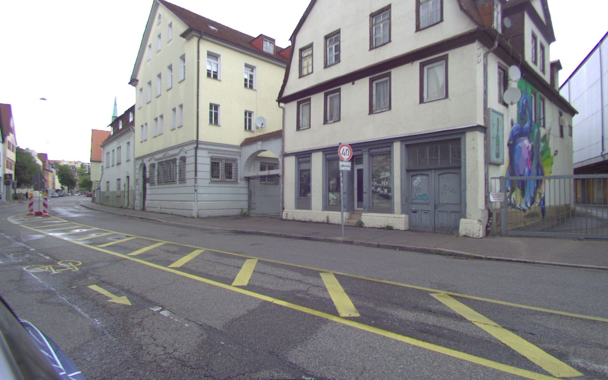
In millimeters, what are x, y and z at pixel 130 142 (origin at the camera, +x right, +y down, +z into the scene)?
(-15298, -4154, 28693)

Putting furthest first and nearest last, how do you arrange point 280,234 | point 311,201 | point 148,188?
point 148,188 → point 311,201 → point 280,234

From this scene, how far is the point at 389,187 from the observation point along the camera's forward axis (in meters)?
13.2

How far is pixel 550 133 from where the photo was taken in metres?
16.8

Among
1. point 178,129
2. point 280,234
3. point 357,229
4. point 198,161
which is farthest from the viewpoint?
point 178,129

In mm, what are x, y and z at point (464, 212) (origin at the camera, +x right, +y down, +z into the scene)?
(5679, 770, 10844)

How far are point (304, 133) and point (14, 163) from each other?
57.7m

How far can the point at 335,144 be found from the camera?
14964 millimetres

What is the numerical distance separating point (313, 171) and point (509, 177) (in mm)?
8354

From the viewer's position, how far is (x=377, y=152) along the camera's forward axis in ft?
43.9

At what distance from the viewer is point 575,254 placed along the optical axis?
25.1 ft

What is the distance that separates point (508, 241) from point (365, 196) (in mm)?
5489

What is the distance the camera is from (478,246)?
899 centimetres

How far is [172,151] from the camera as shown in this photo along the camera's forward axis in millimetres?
21468

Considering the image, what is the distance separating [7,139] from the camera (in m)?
45.3

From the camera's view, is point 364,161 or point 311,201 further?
point 311,201

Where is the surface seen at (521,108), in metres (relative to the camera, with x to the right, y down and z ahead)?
(9.61, -3.40, 13.65)

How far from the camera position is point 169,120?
21545mm

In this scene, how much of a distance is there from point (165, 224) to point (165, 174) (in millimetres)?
6515

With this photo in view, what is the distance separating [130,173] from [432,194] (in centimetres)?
2645

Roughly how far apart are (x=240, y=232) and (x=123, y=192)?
2259cm

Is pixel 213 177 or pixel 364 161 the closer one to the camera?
pixel 364 161
